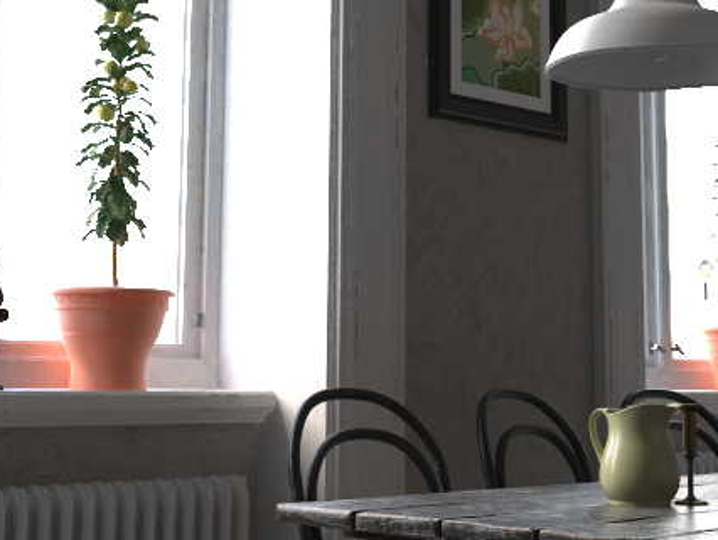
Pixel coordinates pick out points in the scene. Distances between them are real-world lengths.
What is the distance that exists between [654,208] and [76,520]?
8.14ft

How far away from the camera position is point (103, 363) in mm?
3066

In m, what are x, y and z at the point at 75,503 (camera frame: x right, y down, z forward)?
(-0.55, 0.45, 2.93)

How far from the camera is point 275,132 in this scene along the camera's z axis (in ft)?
11.1

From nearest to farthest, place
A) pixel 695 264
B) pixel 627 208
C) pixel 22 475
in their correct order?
pixel 22 475 → pixel 627 208 → pixel 695 264

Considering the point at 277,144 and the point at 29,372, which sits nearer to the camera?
the point at 29,372

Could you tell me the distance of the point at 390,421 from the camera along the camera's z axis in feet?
10.9

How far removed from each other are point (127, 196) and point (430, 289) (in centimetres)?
76

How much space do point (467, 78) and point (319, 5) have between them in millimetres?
469

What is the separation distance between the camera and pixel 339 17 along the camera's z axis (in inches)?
129

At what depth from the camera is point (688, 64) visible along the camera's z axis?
2.66 meters

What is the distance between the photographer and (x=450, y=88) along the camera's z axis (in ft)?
11.6

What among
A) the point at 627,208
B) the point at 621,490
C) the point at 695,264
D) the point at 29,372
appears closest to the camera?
the point at 621,490

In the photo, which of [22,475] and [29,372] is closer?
[22,475]

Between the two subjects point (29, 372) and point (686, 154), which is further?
point (686, 154)

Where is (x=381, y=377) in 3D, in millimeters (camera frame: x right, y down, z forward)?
(50, 232, 3303)

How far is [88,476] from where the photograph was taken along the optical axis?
120 inches

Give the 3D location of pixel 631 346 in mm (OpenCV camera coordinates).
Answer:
(716, 199, 3966)

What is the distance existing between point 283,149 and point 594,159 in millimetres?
972

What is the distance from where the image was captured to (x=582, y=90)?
3.92m

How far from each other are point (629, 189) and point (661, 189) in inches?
33.4

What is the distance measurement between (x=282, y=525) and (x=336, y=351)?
0.40 m

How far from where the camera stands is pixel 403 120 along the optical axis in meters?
3.38
